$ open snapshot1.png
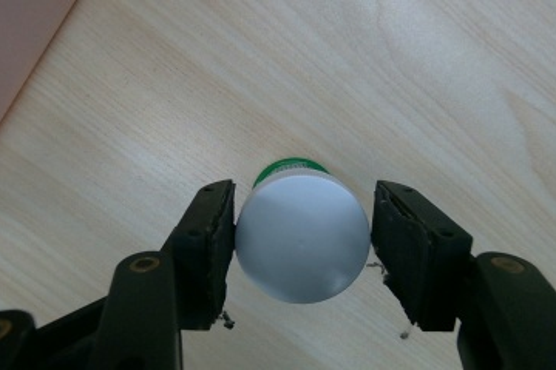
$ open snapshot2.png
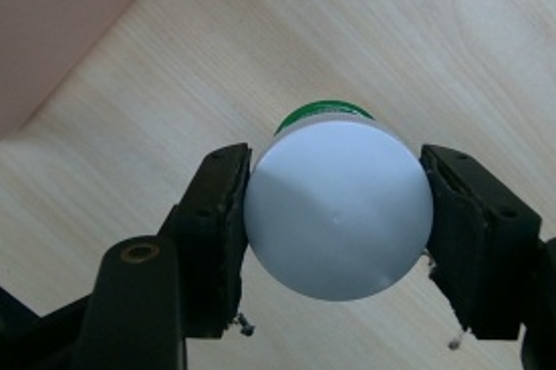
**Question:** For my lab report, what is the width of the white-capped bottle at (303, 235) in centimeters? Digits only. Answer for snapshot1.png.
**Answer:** 3.5

